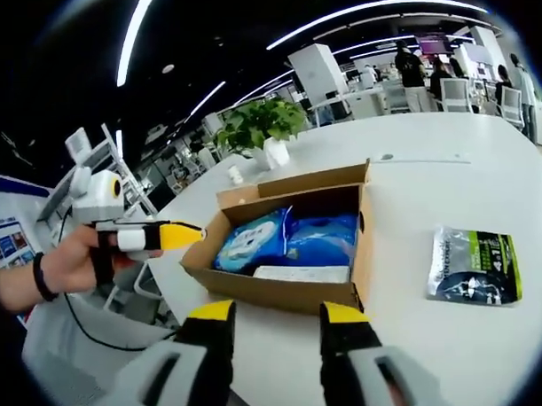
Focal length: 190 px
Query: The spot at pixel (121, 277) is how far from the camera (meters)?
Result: 1.009 meters.
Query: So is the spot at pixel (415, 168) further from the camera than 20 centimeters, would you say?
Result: Yes.
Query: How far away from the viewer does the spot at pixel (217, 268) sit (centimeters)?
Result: The spot at pixel (217, 268) sits about 32.7 centimeters away.
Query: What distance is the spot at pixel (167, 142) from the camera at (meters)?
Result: Its depth is about 5.402 meters.
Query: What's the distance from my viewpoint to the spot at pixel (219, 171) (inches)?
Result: 55.5 inches from the camera.
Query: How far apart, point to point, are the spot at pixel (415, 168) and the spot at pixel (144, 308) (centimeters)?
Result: I'd say 164.7 centimeters.
